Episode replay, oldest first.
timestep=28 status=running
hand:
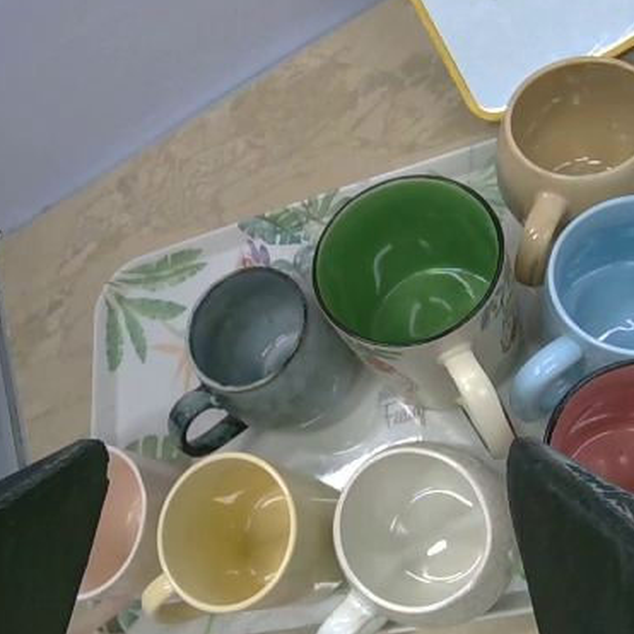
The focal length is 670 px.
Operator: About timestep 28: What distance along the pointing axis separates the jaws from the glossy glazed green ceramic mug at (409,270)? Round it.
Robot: About 24 centimeters
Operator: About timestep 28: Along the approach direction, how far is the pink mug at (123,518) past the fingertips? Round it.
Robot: About 13 centimeters
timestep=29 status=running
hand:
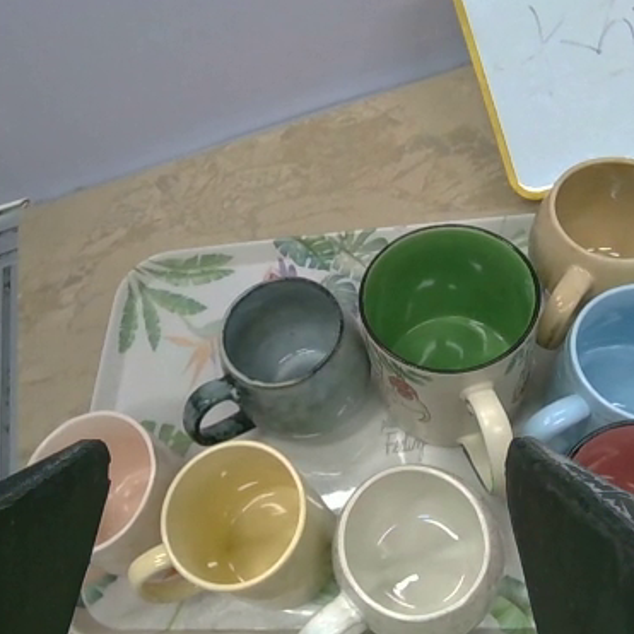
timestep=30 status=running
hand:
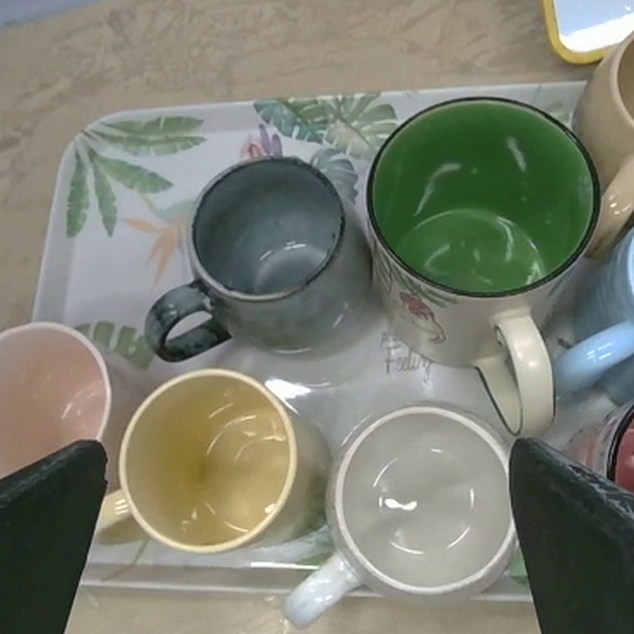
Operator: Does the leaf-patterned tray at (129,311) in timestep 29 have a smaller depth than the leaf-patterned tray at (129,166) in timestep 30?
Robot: No
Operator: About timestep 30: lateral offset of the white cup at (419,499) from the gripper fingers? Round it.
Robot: Right: 5 centimeters
